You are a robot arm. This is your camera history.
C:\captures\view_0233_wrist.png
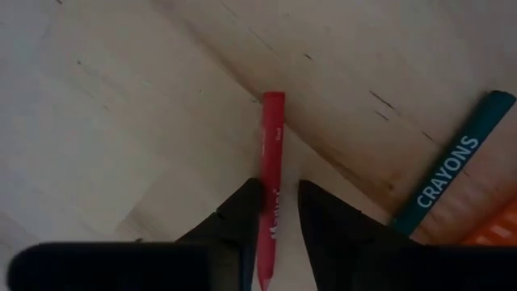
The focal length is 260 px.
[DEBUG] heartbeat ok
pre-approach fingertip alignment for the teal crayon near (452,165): 6 centimetres right and 2 centimetres up
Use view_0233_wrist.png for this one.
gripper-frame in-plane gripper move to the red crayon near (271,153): 1 centimetre left and 2 centimetres up
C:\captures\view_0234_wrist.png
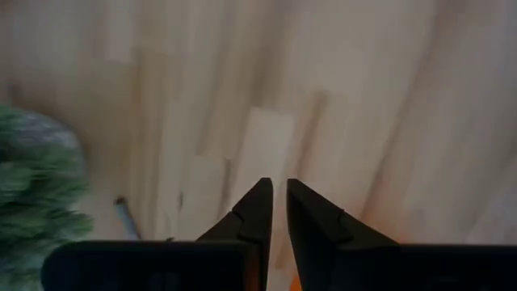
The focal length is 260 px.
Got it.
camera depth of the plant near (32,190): 14 centimetres
